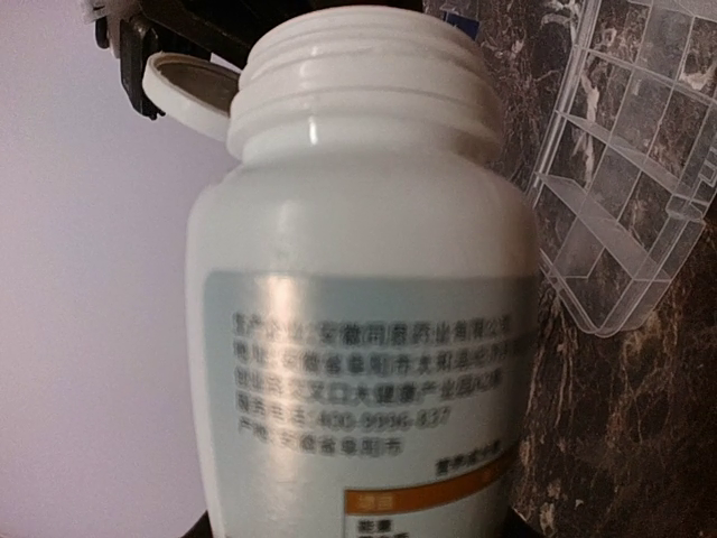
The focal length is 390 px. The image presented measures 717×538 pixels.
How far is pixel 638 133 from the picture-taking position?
0.313 feet

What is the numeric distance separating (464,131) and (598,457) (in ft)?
0.411

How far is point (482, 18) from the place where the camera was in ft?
0.650

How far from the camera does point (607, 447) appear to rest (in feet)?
0.332

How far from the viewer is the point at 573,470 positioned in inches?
4.57

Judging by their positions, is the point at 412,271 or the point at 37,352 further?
the point at 37,352

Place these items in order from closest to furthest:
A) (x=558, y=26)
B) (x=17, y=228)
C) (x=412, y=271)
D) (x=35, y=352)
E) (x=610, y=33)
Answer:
(x=412, y=271) < (x=610, y=33) < (x=558, y=26) < (x=17, y=228) < (x=35, y=352)

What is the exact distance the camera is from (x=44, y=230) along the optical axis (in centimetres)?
40.3

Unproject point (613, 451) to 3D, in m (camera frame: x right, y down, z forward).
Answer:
(0.089, 0.061, 0.098)

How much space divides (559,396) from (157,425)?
52.5cm

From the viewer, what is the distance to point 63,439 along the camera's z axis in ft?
1.445

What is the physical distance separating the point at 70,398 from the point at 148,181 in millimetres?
338

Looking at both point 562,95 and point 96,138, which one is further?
point 96,138

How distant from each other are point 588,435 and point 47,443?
68.2 centimetres

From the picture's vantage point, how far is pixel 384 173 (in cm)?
4.2

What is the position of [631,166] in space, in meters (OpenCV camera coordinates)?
(0.093, -0.034, 0.100)

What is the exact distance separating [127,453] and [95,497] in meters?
0.131

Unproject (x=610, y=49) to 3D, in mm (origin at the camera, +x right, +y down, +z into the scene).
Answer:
(95, -80, 101)

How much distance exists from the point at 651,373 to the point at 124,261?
51.7 cm

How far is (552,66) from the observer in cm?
13.8

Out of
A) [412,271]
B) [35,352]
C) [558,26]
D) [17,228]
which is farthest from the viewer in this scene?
[35,352]

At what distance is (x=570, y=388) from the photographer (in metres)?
0.127

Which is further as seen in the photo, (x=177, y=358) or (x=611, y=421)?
(x=177, y=358)
